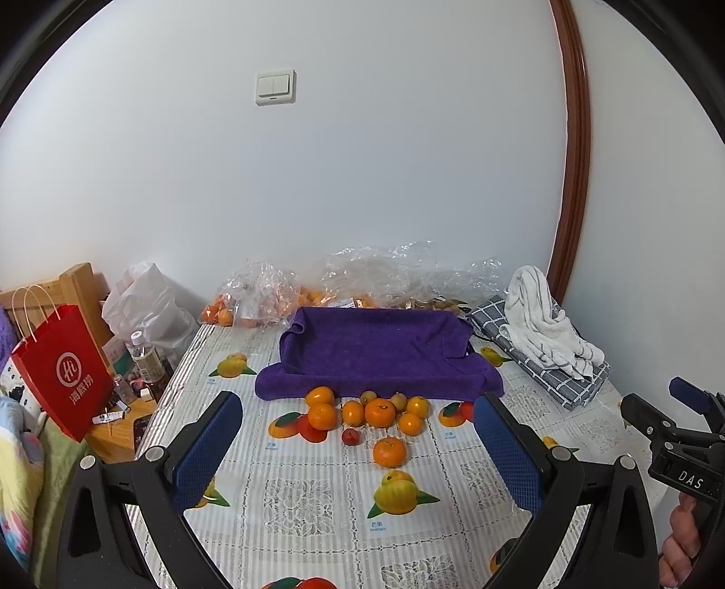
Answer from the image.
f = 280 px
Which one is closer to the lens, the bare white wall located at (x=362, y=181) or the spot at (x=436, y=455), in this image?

spot at (x=436, y=455)

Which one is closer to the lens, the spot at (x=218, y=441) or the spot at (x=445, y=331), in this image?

spot at (x=218, y=441)

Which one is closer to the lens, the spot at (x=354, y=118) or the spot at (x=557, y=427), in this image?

spot at (x=557, y=427)

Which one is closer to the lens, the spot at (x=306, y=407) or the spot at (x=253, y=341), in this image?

spot at (x=306, y=407)

